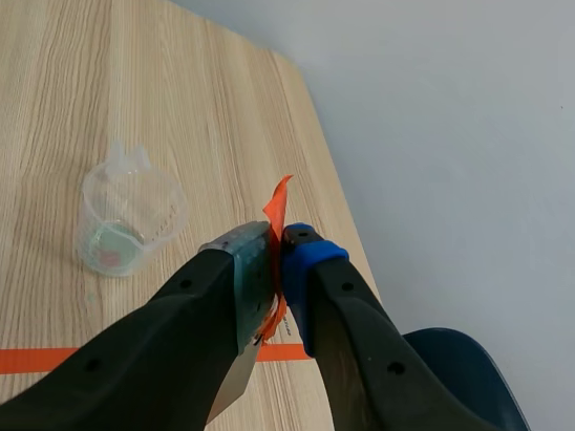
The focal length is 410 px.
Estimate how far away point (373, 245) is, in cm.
115.4
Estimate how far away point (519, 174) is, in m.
0.923
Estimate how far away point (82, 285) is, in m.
0.380
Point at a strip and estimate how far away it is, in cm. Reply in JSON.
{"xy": [14, 361], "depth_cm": 31.5}
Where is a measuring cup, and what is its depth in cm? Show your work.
Location: (121, 180)
Opposite edges: (79, 255), (162, 172)
Size in pixels = sqrt((162 - 79)**2 + (255 - 172)**2) = 117 px
Physical size ~ 10.9 cm
Depth = focal length * physical size / size in pixels = 410 * 10.9 / 117 = 38.2 cm
